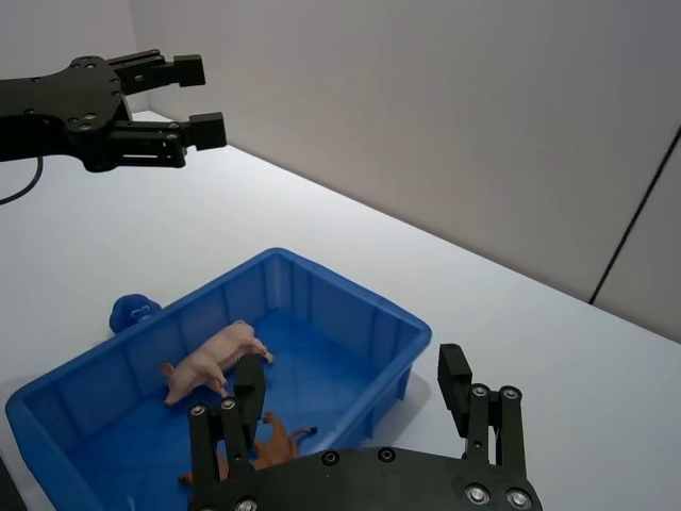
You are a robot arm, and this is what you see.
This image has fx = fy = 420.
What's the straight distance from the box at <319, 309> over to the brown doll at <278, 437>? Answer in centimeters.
13.0 cm
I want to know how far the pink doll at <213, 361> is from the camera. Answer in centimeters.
34.5 cm
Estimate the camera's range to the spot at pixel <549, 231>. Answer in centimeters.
47.8 cm
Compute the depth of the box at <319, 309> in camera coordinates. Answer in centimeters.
39.8 cm
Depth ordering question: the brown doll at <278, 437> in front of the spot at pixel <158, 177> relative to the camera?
yes
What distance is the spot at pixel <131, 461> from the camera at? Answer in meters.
0.299 m
